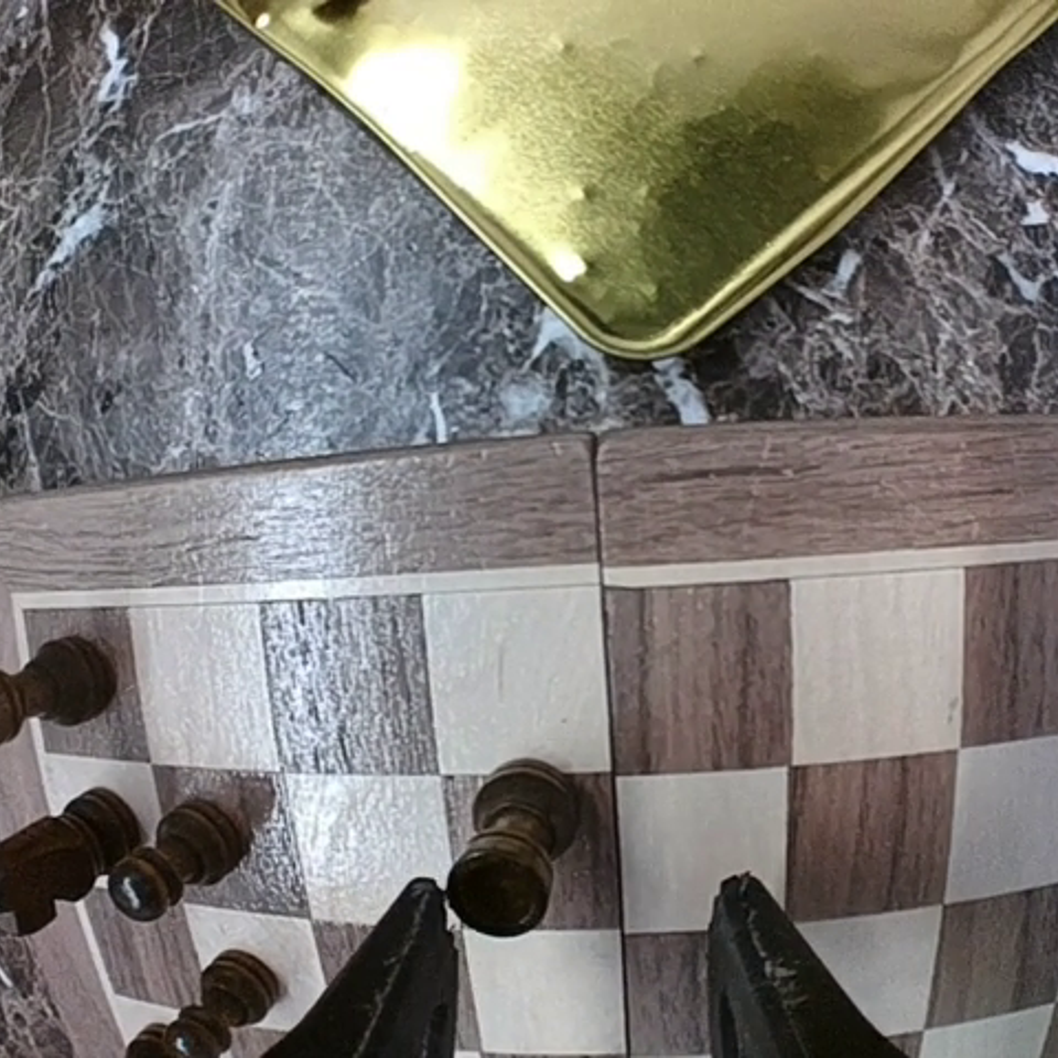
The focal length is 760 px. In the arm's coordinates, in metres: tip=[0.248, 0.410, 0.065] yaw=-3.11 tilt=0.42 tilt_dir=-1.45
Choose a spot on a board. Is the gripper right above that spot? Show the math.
Board: at (955, 682)
Spot straight below the gripper: (588, 839)
Offset right in the image ≈ 0.060 m
Offset up in the image ≈ 0.027 m
Image right, in the arm's axes = (cos(yaw), sin(yaw)) = (cos(-3.11), sin(-3.11)) = (-1.000, -0.032)
Image up, in the arm's axes = (-sin(yaw), cos(yaw)) = (0.032, -1.000)
Move = offset right * image right + offset up * image up = 0.060 * (-1.000, -0.032) + 0.027 * (0.032, -1.000) = (-0.059, -0.029) m
New position = tip + move = (0.248, 0.410) + (-0.059, -0.029) = (0.189, 0.381) m
Distance to move = sqrt((-0.059)^2 + (-0.029)^2) = 0.066 m
Lined up (within 0.02 m)? 0.066 >= 0.02, so no
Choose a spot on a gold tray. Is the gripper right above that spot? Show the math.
Gold tray: at (651, 155)
Spot straight below the gripper: (588, 839)
Offset right in the image ≈ 0.012 m
Offset up in the image ≈ 0.124 m
Image right, in the arm's axes = (cos(yaw), sin(yaw)) = (cos(-3.11), sin(-3.11)) = (-1.000, -0.032)
Image up, in the arm's axes = (-sin(yaw), cos(yaw)) = (0.032, -1.000)
Move = offset right * image right + offset up * image up = 0.012 * (-1.000, -0.032) + 0.124 * (0.032, -1.000) = (-0.008, -0.124) m
New position = tip + move = (0.248, 0.410) + (-0.008, -0.124) = (0.240, 0.286) m
Distance to move = sqrt((-0.008)^2 + (-0.124)^2) = 0.124 m
Lined up (within 0.02 m)? 0.124 >= 0.02, so no
